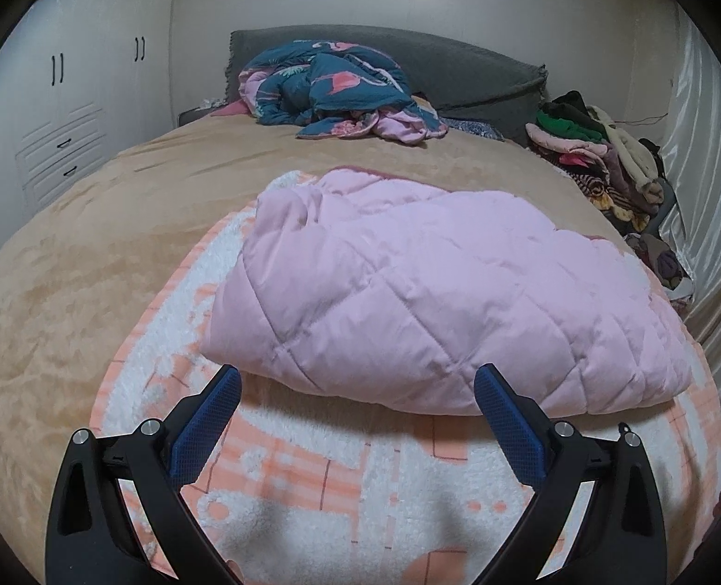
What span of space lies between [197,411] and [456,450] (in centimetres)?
19.0

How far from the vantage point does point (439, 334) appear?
0.160 m

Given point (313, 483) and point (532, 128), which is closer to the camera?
point (313, 483)

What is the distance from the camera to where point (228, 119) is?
1155mm

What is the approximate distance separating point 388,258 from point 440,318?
0.051 m

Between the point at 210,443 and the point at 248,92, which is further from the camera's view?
the point at 248,92

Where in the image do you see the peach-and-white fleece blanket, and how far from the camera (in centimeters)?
(338, 487), 16.4 centimeters

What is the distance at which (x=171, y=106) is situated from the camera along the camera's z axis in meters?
1.719

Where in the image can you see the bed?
[101,254]

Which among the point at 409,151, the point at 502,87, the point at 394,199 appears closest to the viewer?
the point at 394,199

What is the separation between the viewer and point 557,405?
0.542 ft

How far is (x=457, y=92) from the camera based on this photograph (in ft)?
4.552

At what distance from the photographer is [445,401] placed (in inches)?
6.53

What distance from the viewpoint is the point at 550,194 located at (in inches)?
29.57

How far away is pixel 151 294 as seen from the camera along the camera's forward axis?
27.4 centimetres

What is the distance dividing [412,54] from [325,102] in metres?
1.050

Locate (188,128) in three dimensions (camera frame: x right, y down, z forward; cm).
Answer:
(-81.9, -78.2, 101.7)

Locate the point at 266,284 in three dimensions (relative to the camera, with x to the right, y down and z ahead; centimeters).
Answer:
(-5.8, -0.5, 16.9)

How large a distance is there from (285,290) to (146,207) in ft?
1.643

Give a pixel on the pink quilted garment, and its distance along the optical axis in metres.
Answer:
[426,292], 0.167 metres
